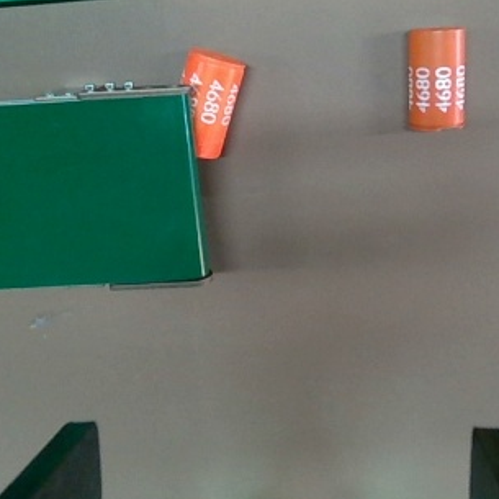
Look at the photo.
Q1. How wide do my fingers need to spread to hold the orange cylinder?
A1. 1.8 inches

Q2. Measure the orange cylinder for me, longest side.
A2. 3.1 inches

